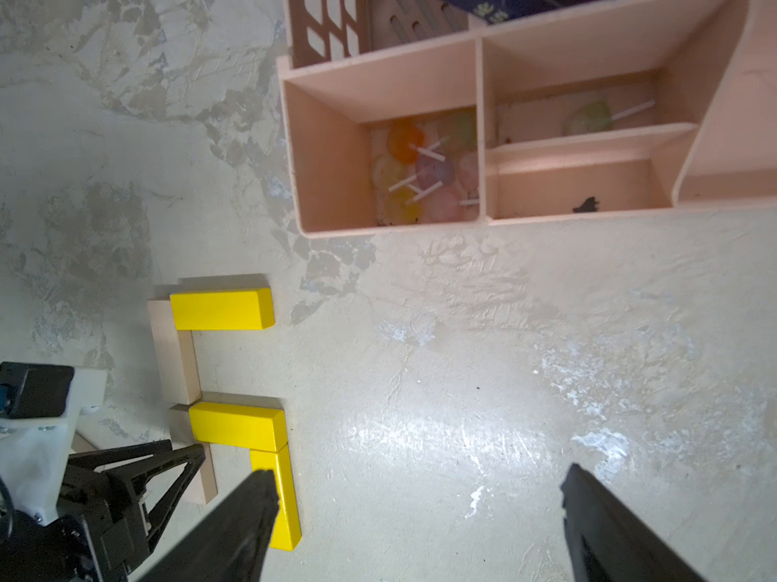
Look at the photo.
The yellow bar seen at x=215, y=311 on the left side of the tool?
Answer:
yep
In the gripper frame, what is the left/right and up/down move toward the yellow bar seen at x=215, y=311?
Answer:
Go 17.0 cm left and 4.3 cm down.
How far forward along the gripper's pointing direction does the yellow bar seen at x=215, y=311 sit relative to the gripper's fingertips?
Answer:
18.7 cm or so.
